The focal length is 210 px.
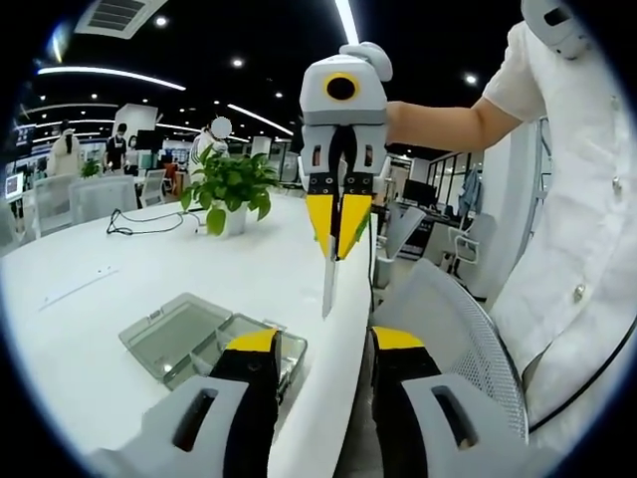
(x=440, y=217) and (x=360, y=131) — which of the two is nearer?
(x=360, y=131)

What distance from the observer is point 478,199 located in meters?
2.18

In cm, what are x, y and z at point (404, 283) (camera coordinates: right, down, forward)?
(14.8, 8.2, 35.5)

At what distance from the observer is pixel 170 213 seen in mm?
802

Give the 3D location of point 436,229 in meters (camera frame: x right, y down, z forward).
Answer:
(1.566, -0.116, 2.605)

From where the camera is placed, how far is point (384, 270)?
1.21m

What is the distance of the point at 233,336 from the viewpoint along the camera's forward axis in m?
0.26

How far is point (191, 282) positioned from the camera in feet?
1.24

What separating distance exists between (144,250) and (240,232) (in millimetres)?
353

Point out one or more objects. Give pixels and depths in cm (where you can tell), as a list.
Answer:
- mesh chair [448,329]
- potted plant [229,189]: 60.2 cm
- box [204,337]

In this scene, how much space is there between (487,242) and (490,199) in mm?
543

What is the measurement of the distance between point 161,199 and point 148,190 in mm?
391

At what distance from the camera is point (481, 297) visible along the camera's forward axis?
169.0cm

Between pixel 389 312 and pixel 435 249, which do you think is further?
pixel 435 249

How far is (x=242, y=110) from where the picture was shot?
416.3cm

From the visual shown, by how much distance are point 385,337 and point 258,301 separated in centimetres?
33.4

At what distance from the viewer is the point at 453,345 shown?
18.4 cm

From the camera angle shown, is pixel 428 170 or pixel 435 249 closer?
pixel 435 249
